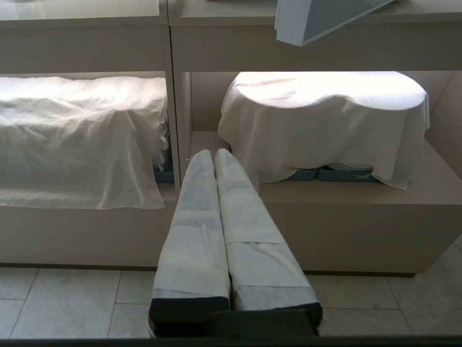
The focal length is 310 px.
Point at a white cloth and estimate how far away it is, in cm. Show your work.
Location: (307, 119)
Edges: (219, 124), (424, 131)
Apparent span = √((424 - 219)² + (131 - 124)²) = 205 px
Physical span ≈ 54.4 cm
Distance = focal length · physical span / apparent span = 310 · 54.4 / 205 = 82.3 cm
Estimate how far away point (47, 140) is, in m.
0.889
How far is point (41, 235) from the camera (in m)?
1.054
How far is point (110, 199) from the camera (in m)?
0.909
